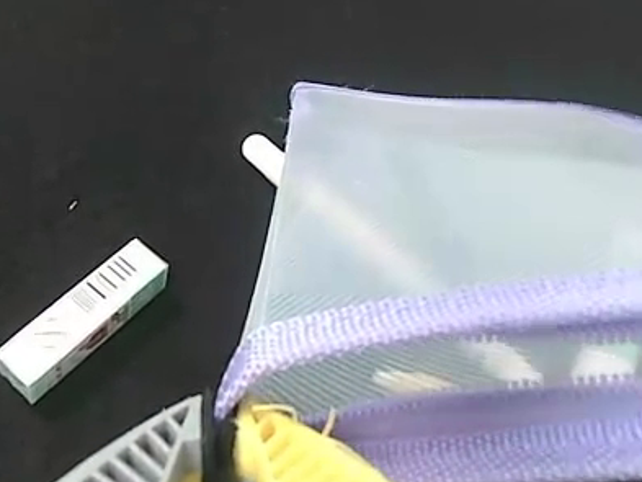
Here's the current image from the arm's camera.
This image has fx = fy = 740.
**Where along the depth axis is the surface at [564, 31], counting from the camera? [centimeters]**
36.9

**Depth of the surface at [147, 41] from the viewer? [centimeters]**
30.0

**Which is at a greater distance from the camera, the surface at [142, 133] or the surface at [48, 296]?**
surface at [142, 133]

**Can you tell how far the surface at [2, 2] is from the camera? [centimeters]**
29.0

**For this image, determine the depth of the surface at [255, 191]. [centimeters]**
27.9

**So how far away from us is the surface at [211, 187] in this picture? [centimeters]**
27.5

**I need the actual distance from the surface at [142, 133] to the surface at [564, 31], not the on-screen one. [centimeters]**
21.4

